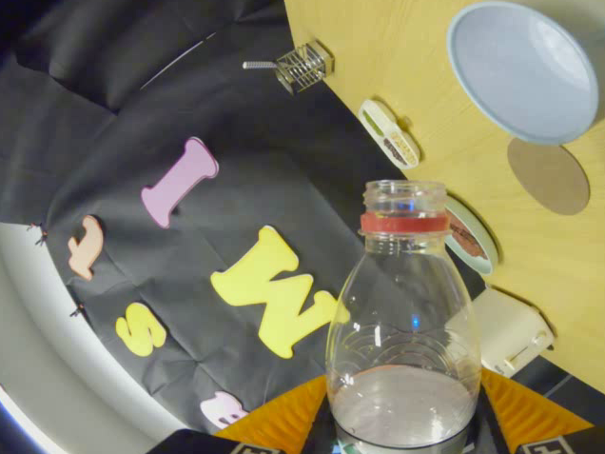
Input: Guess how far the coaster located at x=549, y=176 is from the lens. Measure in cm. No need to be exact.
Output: 23 cm.
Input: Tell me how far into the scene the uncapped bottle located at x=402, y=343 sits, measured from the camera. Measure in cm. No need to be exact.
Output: 9 cm, roughly.
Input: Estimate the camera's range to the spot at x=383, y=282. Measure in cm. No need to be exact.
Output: Looks like 10 cm.
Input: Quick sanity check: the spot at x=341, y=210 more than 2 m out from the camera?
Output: No
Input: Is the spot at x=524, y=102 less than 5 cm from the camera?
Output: No
